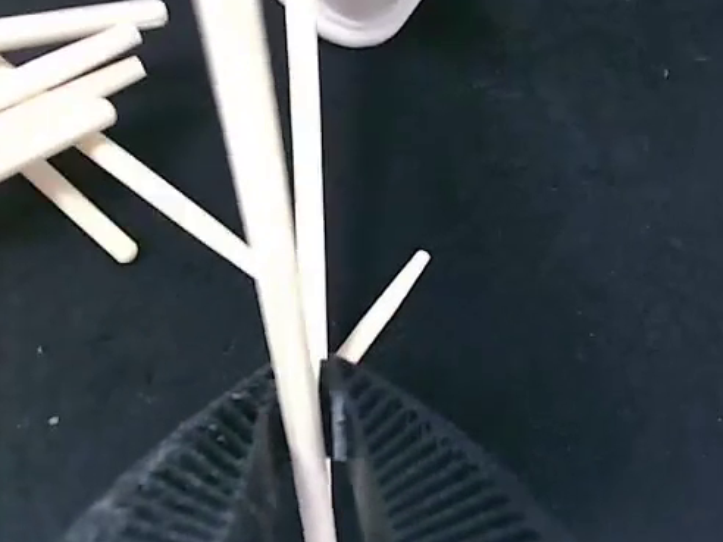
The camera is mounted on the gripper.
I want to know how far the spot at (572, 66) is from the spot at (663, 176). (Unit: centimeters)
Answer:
About 4.3 cm apart.
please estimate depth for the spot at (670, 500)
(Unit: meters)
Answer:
Its depth is about 0.188 m.
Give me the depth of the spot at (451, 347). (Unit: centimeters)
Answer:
Close to 17.4 cm.
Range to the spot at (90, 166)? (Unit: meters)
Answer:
Looks like 0.152 m.
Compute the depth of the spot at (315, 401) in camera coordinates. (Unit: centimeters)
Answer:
Approximately 12.1 cm.
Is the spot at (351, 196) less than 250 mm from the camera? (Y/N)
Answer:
Y
